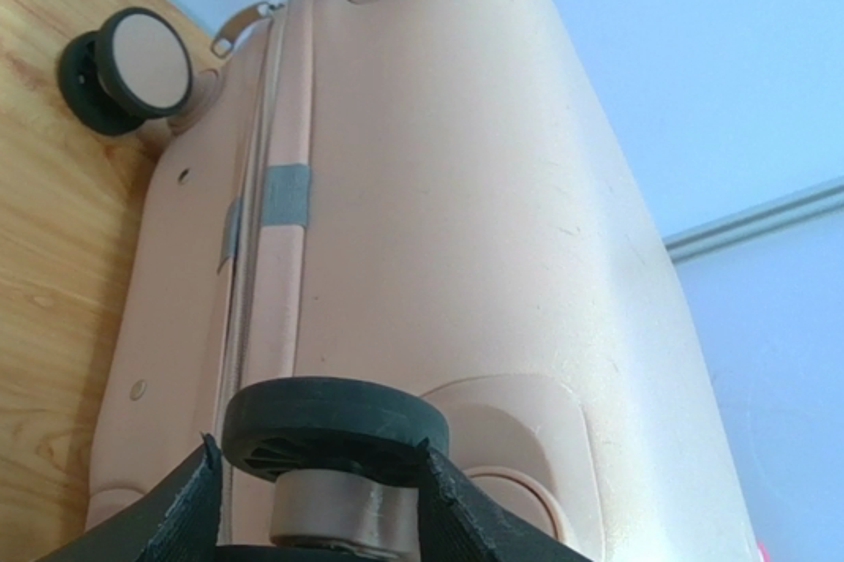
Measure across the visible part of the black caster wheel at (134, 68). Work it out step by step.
True size ~ 7.4 cm
Edges: (66, 103), (183, 44)
Size in the image = sqrt((183 - 66)**2 + (103 - 44)**2) = 131 px
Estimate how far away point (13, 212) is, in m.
0.317
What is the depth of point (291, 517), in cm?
13.7
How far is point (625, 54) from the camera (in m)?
0.620
